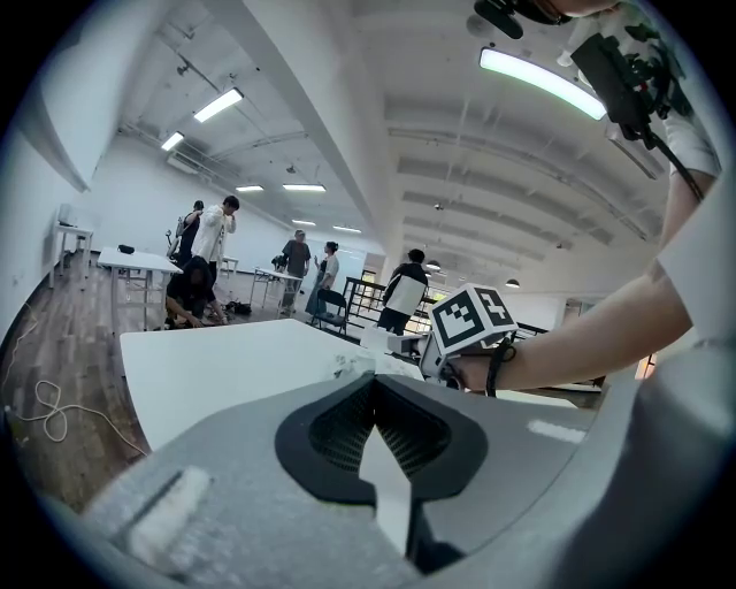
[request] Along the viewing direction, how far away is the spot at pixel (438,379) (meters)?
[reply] 0.19 meters
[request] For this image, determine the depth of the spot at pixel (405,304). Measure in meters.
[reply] 2.14 meters
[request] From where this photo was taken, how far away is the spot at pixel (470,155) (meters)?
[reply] 2.23 meters
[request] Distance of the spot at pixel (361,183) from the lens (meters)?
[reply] 2.02 meters
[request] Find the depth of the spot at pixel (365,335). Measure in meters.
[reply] 0.42 meters
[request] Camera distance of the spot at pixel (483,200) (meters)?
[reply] 3.44 meters
